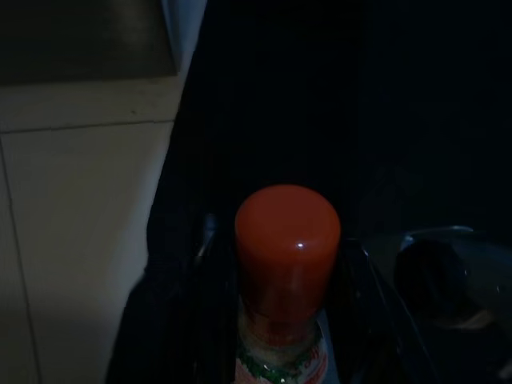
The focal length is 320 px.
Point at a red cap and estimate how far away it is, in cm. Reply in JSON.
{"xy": [286, 226], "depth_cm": 7.1}
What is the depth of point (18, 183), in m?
0.57
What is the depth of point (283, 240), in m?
0.07
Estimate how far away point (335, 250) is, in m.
0.07
